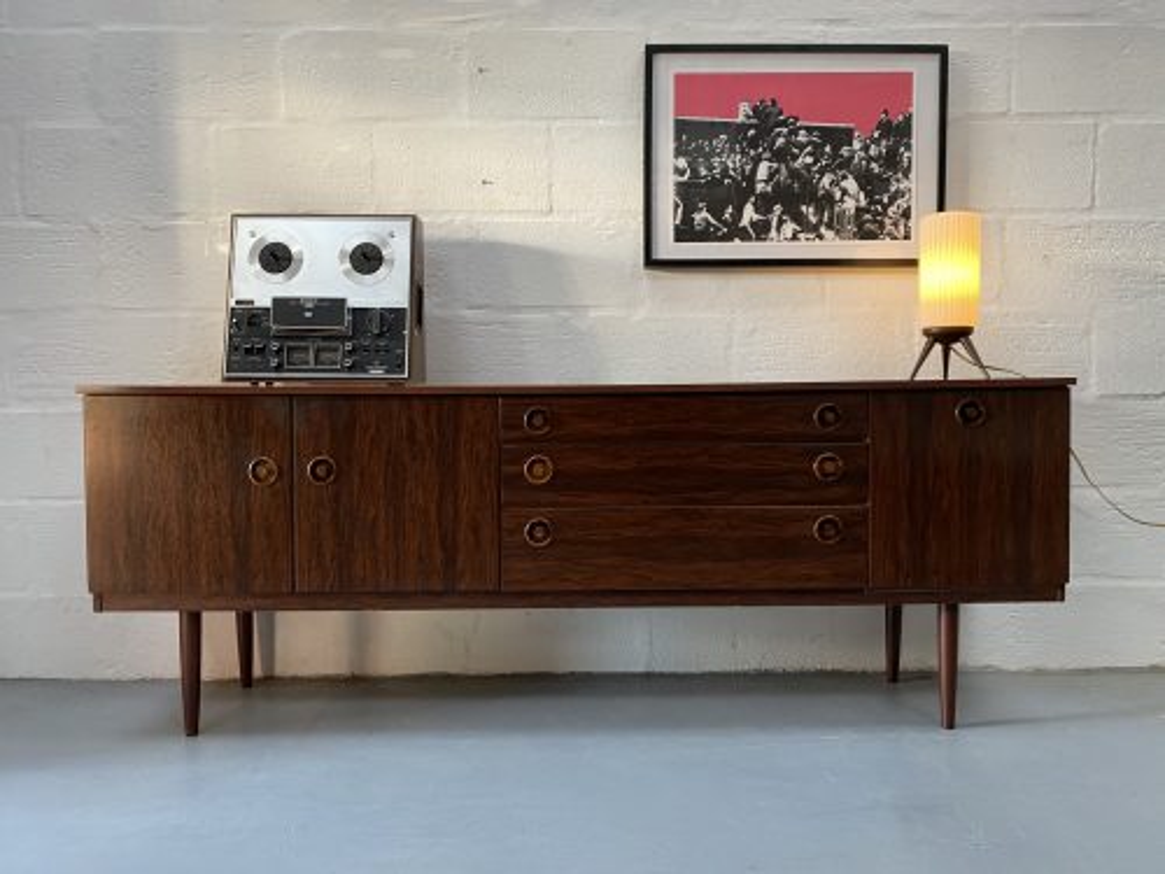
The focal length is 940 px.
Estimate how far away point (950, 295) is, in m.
2.03
